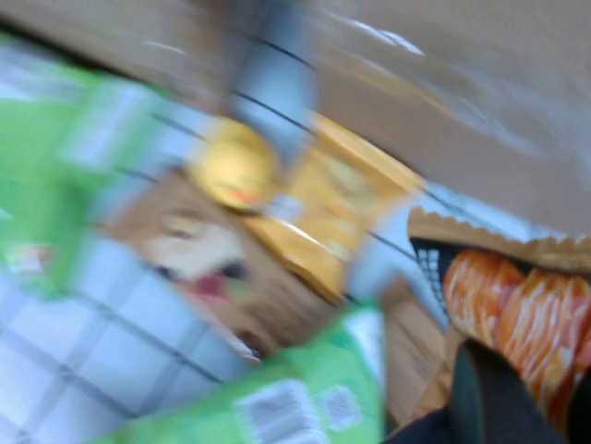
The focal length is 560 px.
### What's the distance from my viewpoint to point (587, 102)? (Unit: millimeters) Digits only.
206

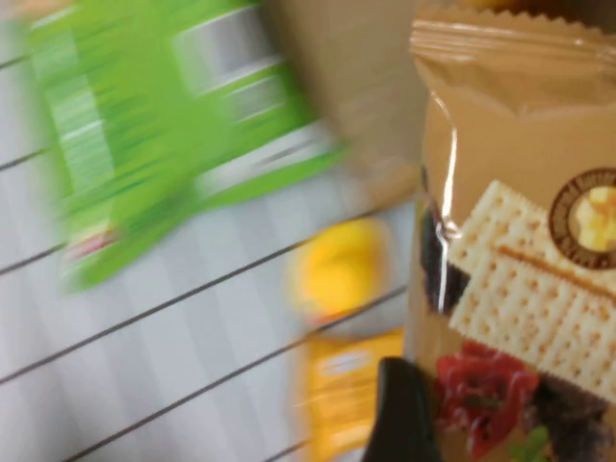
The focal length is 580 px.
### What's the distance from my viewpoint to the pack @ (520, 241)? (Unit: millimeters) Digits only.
99

